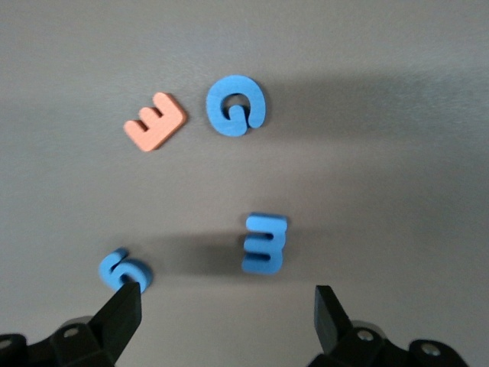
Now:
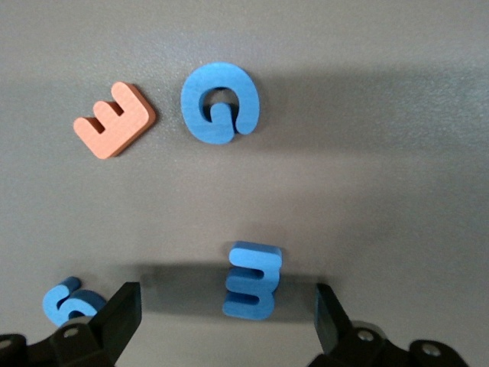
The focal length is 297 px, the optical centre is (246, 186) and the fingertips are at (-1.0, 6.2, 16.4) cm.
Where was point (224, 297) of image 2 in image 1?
[243, 257]
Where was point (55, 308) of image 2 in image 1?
[109, 272]
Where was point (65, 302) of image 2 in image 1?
[117, 267]
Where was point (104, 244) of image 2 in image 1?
[146, 220]
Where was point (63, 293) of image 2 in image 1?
[115, 260]
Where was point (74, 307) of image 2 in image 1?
[124, 270]
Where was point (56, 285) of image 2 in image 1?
[109, 254]
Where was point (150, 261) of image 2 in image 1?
[183, 232]
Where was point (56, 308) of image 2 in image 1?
[110, 272]
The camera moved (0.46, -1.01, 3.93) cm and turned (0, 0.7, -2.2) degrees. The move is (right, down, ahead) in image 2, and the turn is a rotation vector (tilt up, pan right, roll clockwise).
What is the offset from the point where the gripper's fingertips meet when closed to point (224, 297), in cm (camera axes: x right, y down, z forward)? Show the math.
Match in image 1: (243, 257)
Lens distortion: small
Corrected for the turn = (243, 257) rotated by (0, -0.7, 2.2) degrees = (237, 257)
Shift in y = 257 - 297 = -40 px
Pixels from centre = 257 - 186 = 71 px
Depth = (focal length · move down - pixels from centre · move ahead) / shift = (297 · (-1.01) - 71 · 3.93) / (-40) = (-299.97 - 279.03) / (-40) = -579 / (-40) = 14.5 cm
Right of the camera = (x - centre x) · depth / focal length = (224 - 246) · 14.5 / 297 = -1.1 cm
Down from the camera = (y - centre y) · depth / focal length = (297 - 186) · 14.5 / 297 = 5.4 cm
From the fingertips = (right, down, depth) - fingertips = (-1.1, 5.4, 14.5) - (-1.0, 6.2, 16.4) = (-0.1, -0.8, -1.9) cm
Between the fingers? yes
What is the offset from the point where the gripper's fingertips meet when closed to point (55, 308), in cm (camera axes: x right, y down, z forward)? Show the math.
Match in image 1: (109, 272)
Lens distortion: small
Corrected for the turn = (109, 272) rotated by (0, -0.7, 2.2) degrees = (101, 267)
Shift in x = 101 - 55 = 46 px
Pixels from centre = 101 - 246 = -145 px
Depth = (focal length · move right - pixels from centre · move ahead) / shift = (297 · 0.46 - (-145) · 3.93) / 46 = (136.62 - (-569.85)) / 46 = 706.47 / 46 = 15.4 cm
Right of the camera ≈ -10.1 cm
Down from the camera ≈ 6.4 cm
From the fingertips = (right, down, depth) - fingertips = (-10.1, 6.4, 15.4) - (-1.0, 6.2, 16.4) = (-9.1, 0.2, -1.0) cm
Between the fingers? no
